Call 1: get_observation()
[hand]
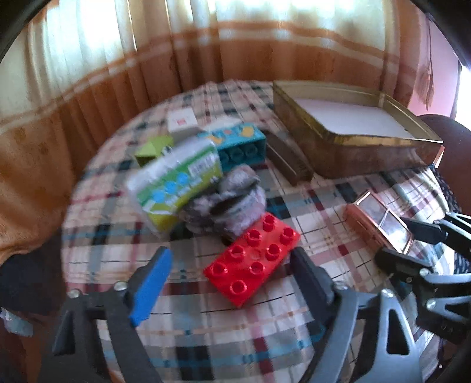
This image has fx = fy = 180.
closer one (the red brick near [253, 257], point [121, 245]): The red brick near [253, 257].
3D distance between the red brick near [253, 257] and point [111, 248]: 0.121 m.
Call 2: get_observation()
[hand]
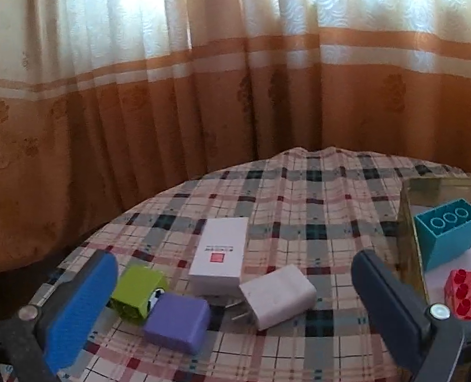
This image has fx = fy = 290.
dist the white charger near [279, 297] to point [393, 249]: 0.127 m.
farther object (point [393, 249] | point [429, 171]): Point [429, 171].
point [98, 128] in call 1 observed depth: 0.722 m.
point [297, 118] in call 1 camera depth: 0.189 m.
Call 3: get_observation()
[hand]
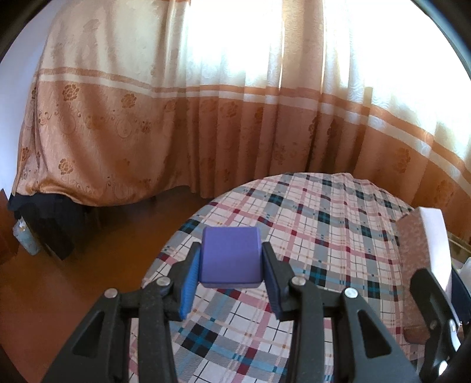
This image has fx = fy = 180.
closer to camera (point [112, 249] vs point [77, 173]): Point [77, 173].
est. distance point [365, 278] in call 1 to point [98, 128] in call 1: 1.129 m.
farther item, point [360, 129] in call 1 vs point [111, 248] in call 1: Point [360, 129] in call 1.
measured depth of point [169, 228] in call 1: 0.136 m.
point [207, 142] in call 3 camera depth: 0.946 m.
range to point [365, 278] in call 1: 0.100 m.
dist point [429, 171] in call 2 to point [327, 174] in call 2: 0.149 m.
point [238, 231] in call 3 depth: 0.117 m.
